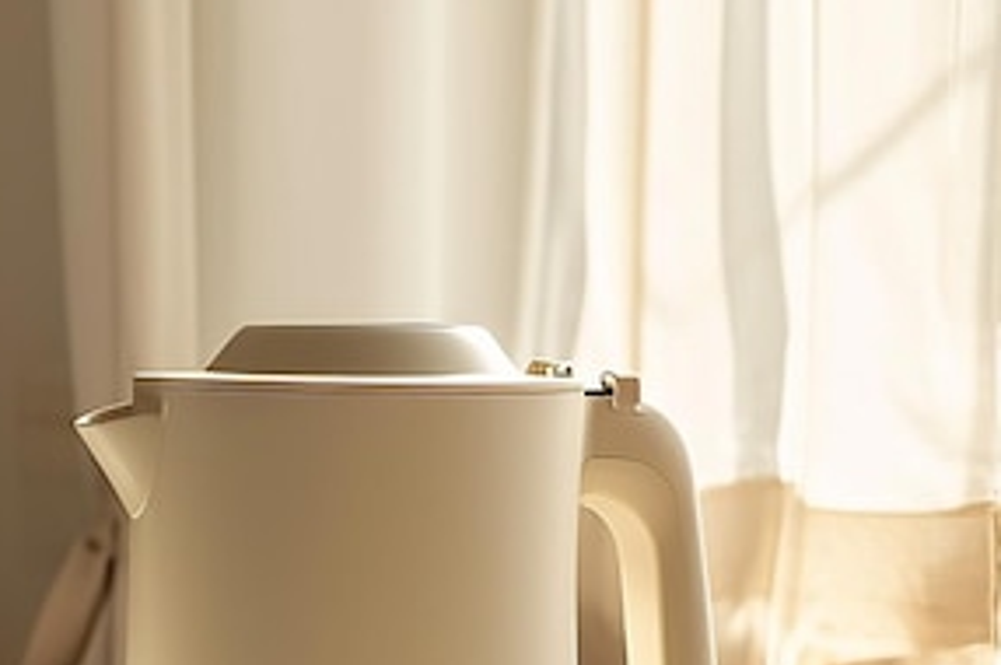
The kettle lid at [365, 351] sits 1.5m from the camera.
